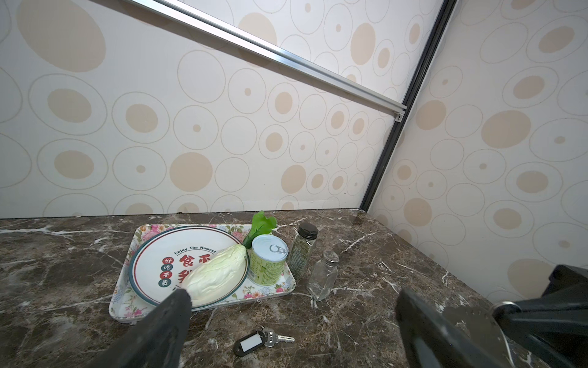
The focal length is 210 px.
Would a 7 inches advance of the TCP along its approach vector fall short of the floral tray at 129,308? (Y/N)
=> N
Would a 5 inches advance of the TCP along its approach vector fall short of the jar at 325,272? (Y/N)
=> Y
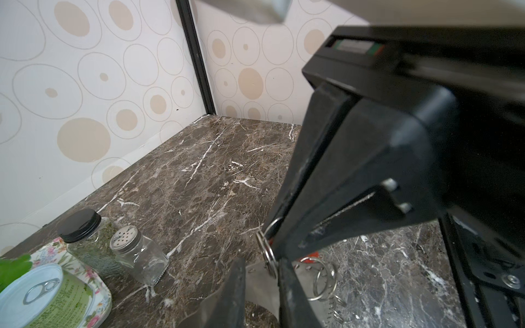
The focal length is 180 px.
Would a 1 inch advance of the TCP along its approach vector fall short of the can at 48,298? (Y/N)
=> Y
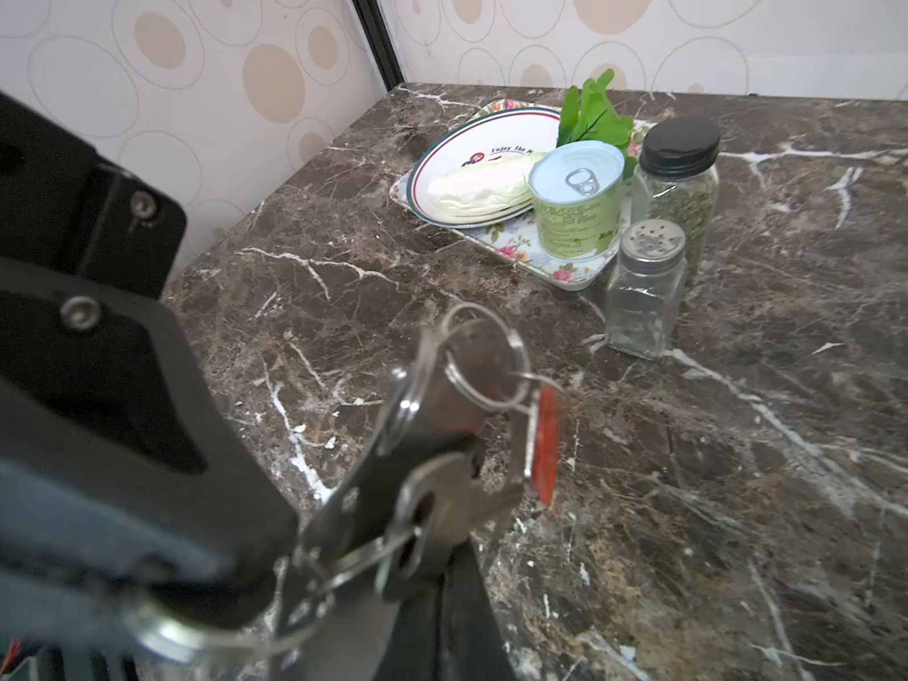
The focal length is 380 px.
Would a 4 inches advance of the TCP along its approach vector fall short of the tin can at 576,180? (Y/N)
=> Y
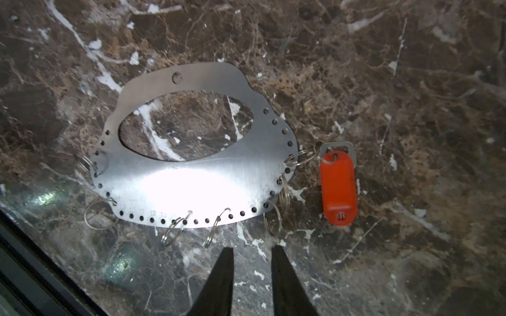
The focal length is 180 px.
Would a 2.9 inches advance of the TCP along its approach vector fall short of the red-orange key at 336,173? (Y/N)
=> N
